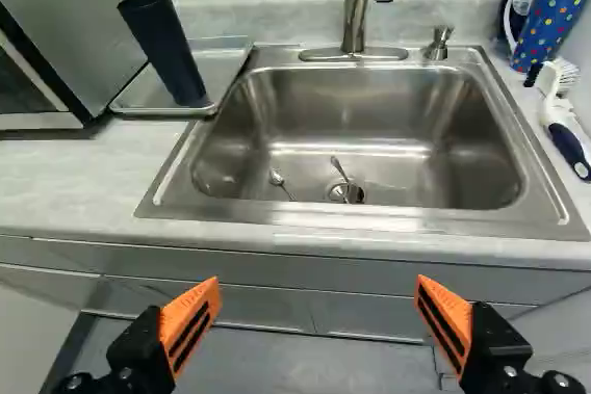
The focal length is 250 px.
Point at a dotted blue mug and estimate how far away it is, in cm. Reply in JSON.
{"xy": [547, 28], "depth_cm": 43.9}
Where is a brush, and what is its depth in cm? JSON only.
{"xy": [566, 134], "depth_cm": 37.7}
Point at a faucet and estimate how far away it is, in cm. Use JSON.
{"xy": [357, 14], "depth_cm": 49.3}
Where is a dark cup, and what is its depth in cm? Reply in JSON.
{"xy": [165, 51], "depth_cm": 43.8}
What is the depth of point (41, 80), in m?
0.371
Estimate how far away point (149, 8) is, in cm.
37.9
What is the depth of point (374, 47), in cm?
59.4
